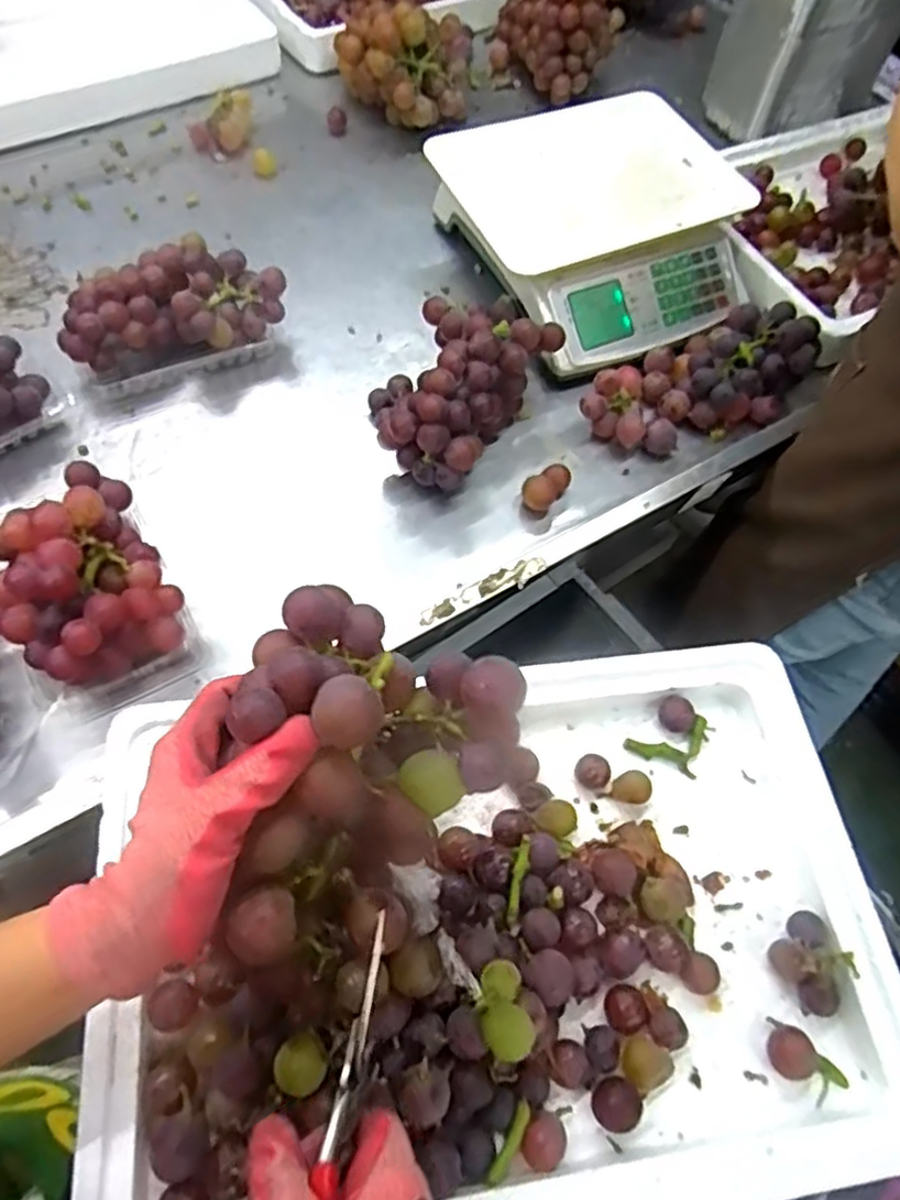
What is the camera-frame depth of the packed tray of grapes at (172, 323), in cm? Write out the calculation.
Edge pixels: (64, 355), (280, 269)
Real size parallel to the image plane ≈ 21.5 cm
Size in pixels = sqrt((280 - 64)^2 + (355 - 269)^2) = 232 px
Focal length ≈ 730 px
Distance = focal length * real size / size in pixels = 730 * 21.5 / 232 = 67.7 cm
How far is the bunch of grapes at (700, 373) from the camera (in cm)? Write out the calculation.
Edge pixels: (592, 437), (817, 330)
Real size parallel to the image plane ≈ 23.3 cm
Size in pixels = sqrt((817 - 592)^2 + (437 - 330)^2) = 249 px
Distance = focal length * real size / size in pixels = 730 * 23.3 / 249 = 68.3 cm
